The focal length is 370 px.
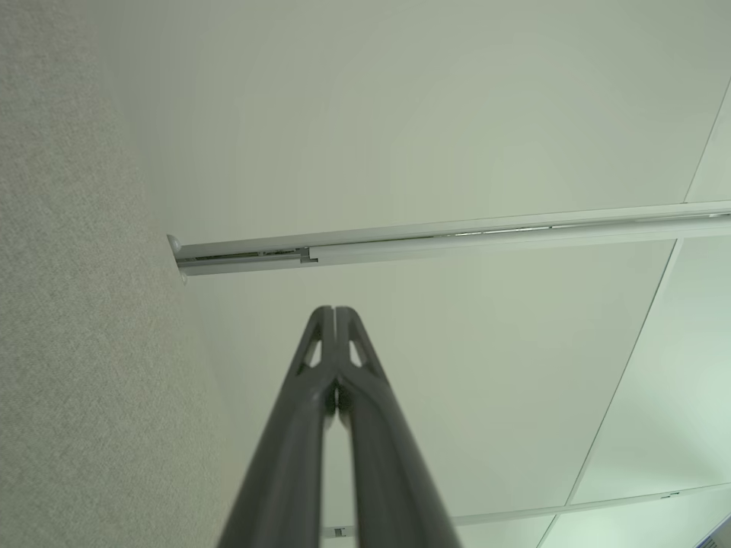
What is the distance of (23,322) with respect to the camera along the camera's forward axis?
17.0 cm

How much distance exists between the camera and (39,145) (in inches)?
7.82

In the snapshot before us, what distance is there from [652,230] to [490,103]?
0.446 m

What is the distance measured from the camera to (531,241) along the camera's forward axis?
77.9cm

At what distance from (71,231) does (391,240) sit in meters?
0.597

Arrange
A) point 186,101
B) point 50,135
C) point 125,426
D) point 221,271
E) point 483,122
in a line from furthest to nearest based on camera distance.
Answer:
point 221,271 → point 483,122 → point 186,101 → point 125,426 → point 50,135

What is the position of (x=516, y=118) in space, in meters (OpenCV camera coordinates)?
(0.265, -0.273, 0.678)

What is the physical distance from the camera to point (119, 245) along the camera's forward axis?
272mm

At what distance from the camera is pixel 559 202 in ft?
2.506

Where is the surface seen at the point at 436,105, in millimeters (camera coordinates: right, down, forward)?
(120, -286, 651)

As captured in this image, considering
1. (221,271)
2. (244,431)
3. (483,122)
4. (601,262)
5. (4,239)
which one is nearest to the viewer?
(4,239)

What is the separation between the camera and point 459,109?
25.97 inches

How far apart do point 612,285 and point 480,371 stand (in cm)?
35.8

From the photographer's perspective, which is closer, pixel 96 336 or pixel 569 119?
pixel 96 336

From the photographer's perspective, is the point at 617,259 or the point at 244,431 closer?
the point at 617,259

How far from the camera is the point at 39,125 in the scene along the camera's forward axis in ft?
0.661

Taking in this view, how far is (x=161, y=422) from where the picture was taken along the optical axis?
29.4 centimetres

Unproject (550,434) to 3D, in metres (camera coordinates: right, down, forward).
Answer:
(0.548, 0.480, 1.107)

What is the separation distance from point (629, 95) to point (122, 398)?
86.8 centimetres

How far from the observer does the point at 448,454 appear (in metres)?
1.096

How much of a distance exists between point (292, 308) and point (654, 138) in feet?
2.544

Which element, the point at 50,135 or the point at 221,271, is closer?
the point at 50,135

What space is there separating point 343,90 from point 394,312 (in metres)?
0.451
